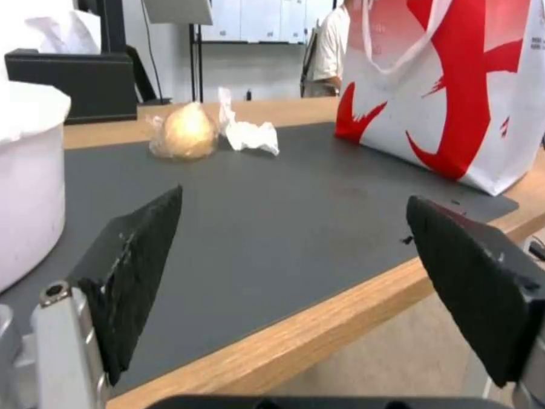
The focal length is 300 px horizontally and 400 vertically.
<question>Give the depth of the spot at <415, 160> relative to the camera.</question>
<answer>47.7 centimeters</answer>
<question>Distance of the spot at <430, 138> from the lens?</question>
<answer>44.1 centimeters</answer>
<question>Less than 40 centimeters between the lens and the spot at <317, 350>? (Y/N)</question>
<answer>Y</answer>
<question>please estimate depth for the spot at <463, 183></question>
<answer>43.6 centimeters</answer>
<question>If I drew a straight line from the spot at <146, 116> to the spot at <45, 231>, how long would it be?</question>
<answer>42.9 centimeters</answer>
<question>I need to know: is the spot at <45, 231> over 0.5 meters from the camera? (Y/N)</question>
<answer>N</answer>
